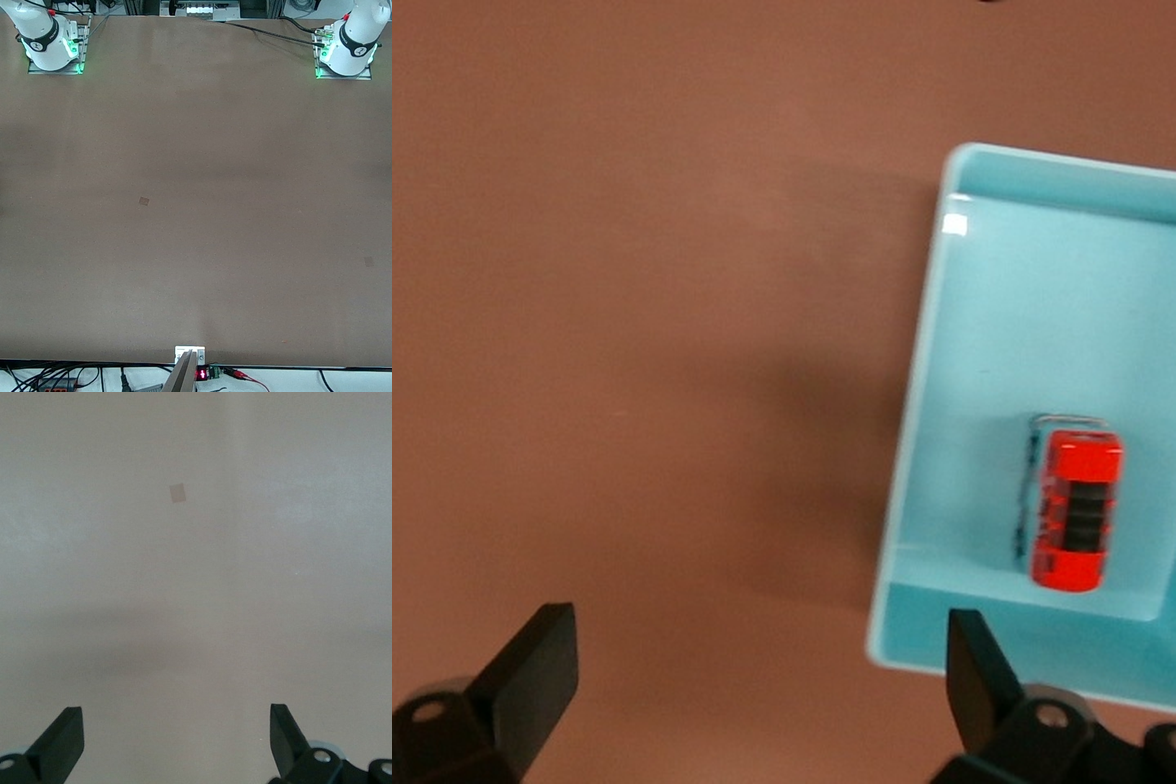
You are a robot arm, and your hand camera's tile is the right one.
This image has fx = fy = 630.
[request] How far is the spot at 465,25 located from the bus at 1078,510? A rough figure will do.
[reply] It's about 0.54 m.
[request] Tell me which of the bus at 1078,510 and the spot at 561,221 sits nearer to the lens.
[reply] The bus at 1078,510 is nearer the lens.
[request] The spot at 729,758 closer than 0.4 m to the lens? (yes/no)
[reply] No.
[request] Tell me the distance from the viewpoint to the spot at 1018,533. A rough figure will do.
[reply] It's roughly 0.48 m from the lens.
